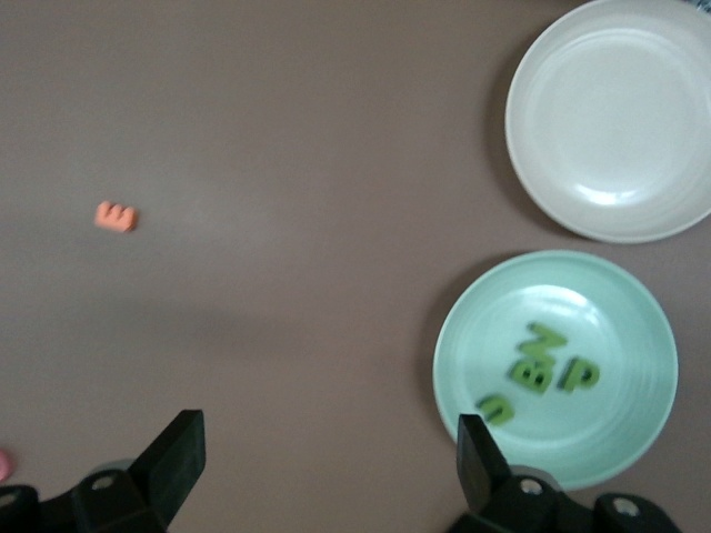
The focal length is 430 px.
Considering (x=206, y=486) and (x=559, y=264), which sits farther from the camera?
(x=206, y=486)

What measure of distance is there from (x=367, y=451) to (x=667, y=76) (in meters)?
0.41

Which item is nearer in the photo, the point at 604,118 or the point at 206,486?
the point at 604,118

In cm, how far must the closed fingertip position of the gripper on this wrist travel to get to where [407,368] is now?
23.0

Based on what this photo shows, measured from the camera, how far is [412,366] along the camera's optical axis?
15.20 inches

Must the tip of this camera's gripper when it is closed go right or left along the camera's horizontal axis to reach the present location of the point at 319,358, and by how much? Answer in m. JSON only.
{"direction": "left", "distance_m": 0.025}

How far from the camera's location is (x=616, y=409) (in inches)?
14.50

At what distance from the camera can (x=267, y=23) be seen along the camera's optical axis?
381 mm

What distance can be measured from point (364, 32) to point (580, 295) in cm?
29.7

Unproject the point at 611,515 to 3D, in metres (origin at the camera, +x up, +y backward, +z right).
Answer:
(-0.053, -0.093, 0.055)

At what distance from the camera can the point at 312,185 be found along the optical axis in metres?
0.39

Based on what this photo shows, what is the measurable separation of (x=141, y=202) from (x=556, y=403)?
1.355ft

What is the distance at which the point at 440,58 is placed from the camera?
1.228ft

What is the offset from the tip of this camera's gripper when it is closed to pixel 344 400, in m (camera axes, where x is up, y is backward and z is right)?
(-0.055, -0.226, -0.002)

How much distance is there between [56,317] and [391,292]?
31.6 cm

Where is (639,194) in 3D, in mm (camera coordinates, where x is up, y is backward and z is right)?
(65, -366, 240)

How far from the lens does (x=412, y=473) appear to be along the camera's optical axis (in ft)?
1.28

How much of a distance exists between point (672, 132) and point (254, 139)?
36.0 centimetres

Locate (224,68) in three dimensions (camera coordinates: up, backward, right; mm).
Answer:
(183, -385, -120)

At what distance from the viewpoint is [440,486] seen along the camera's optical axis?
1.274 feet

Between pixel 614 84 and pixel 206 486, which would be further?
pixel 206 486

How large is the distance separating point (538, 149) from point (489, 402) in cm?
22.2

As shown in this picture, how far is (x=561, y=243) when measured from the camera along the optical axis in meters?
0.38

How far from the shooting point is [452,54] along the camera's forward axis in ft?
1.23

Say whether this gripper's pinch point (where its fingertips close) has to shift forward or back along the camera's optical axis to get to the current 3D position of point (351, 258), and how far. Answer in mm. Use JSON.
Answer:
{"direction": "forward", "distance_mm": 221}
